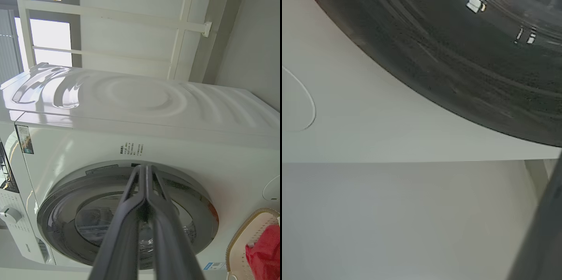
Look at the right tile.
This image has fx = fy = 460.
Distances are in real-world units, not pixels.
(1) Length of the straight line joining pixel x=546, y=93 and pixel x=316, y=200? Tell me briefly.
Solution: Close to 20.4 inches.
(2) Length of the straight line joining pixel x=517, y=41 and pixel x=486, y=57? Tell me briefly.
Solution: Close to 1.3 inches.
(3) Length of the straight line joining pixel x=412, y=141 and pixel x=466, y=116? Tell me briefly.
Solution: Close to 5.1 inches.
(4) Along the optical axis, what's the offset from pixel x=546, y=71 to pixel x=316, y=200? Tell me briefly.
Solution: Close to 16.9 inches.
(5) Checking: how far is pixel x=412, y=141 from my camera right now? Tell me briefly.
Solution: 22.4 inches or so.
